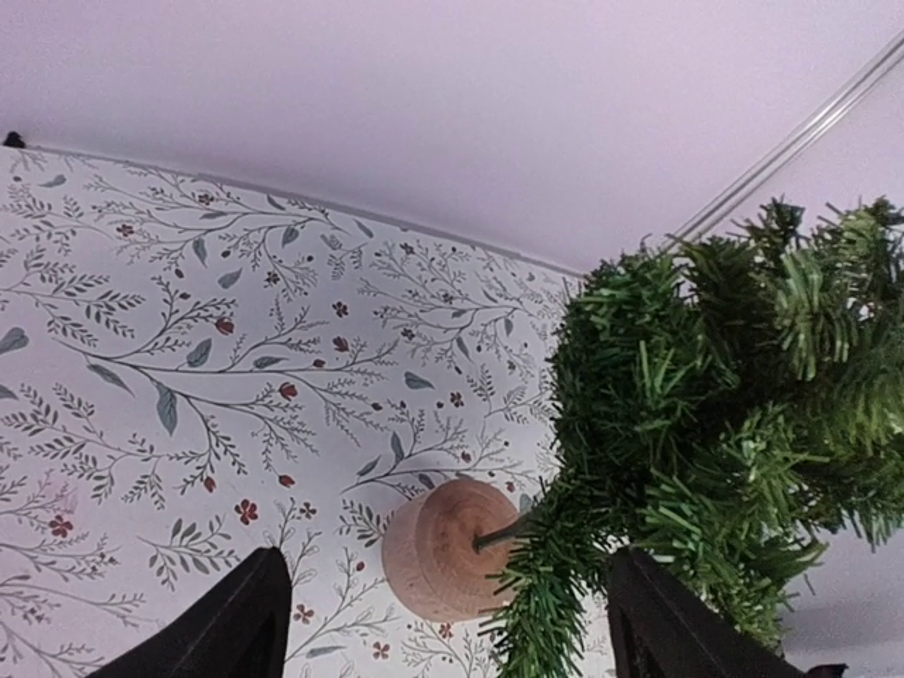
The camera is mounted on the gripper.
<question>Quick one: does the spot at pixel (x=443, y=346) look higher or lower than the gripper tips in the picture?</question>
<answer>Higher.</answer>
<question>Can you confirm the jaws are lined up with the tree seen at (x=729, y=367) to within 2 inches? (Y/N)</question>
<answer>N.</answer>
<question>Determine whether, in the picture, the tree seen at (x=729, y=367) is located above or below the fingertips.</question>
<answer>Above.</answer>
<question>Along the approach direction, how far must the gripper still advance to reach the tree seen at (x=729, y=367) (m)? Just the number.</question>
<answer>0.062</answer>
